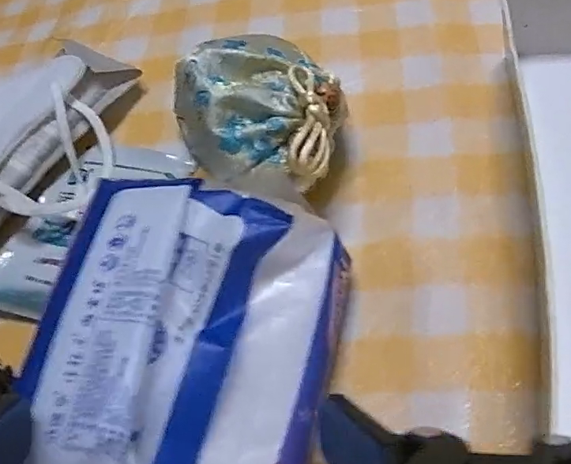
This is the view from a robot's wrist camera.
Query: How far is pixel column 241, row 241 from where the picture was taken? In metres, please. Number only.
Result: 0.178
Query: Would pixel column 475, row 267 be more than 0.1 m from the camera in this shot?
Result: yes
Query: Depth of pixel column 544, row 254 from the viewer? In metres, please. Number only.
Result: 0.149
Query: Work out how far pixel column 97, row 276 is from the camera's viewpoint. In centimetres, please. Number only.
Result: 16.9
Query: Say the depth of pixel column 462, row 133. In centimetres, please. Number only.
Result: 24.1
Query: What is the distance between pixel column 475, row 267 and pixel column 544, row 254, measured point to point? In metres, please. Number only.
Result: 0.060
